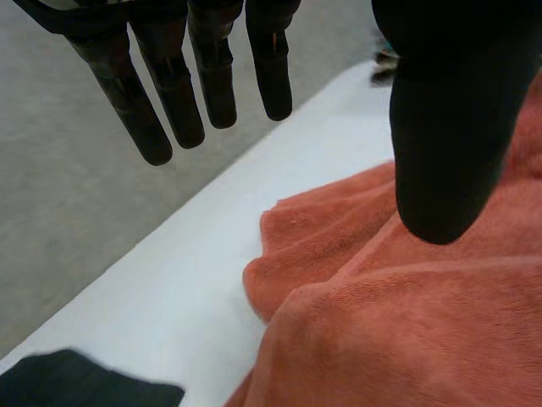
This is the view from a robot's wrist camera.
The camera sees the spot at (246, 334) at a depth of 31.8 cm.
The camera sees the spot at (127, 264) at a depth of 58.0 cm.
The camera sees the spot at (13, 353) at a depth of 54.4 cm.
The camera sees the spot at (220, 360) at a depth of 30.6 cm.
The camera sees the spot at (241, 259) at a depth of 42.1 cm.
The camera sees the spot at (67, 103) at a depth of 54.8 cm.
